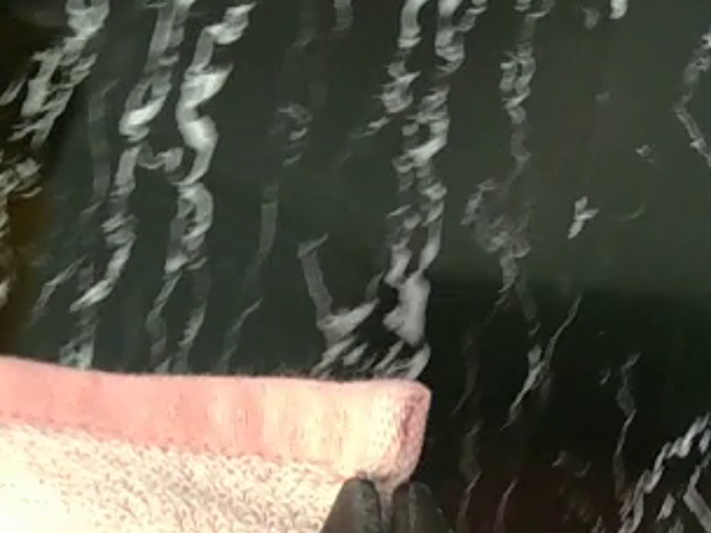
Input: Of the two, the surface at x=415, y=501 and the surface at x=267, y=459, which one is farther back?
Output: The more distant is the surface at x=267, y=459.
Input: Can you see whether the surface at x=10, y=274 or the surface at x=585, y=31 is farther from the camera?
Output: It's the surface at x=10, y=274.
Input: For this image, determine the depth of the surface at x=670, y=232. Measure in cm.
Output: Estimated at 35.9 cm.
Input: Checking: how far is the surface at x=520, y=31 from my camera right now? Measure in cm.
Output: Estimated at 41.4 cm.
Input: The surface at x=415, y=501 and the surface at x=267, y=459: distance? Measure in cm.
Output: 4.8 cm or so.
Input: How far off is the surface at x=10, y=274 from the surface at x=520, y=31? Measure in cm.
Output: Somewhere around 32.1 cm.
Input: Need depth of the surface at x=527, y=195 from the camera. Measure in cm.
Output: Around 39.4 cm.
